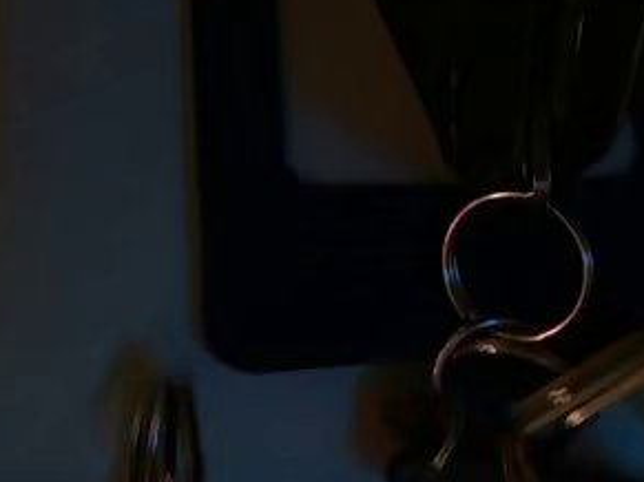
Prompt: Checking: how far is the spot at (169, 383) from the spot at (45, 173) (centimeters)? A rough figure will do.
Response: around 3 cm

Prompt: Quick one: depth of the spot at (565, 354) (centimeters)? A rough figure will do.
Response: around 11 cm

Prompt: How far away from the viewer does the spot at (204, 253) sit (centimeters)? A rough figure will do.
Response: around 12 cm

